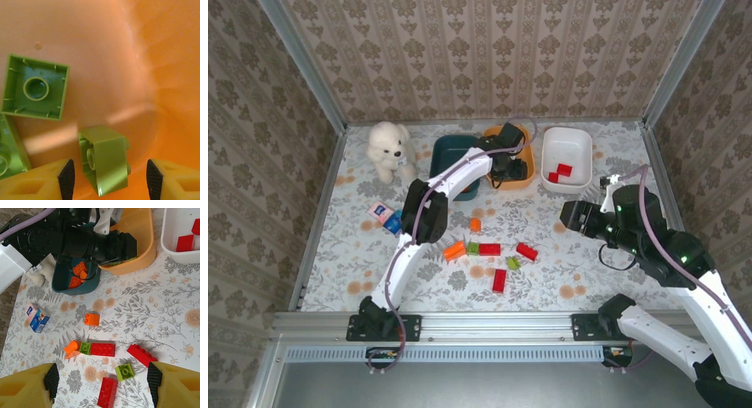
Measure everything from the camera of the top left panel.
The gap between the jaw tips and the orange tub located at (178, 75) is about 68 millimeters.
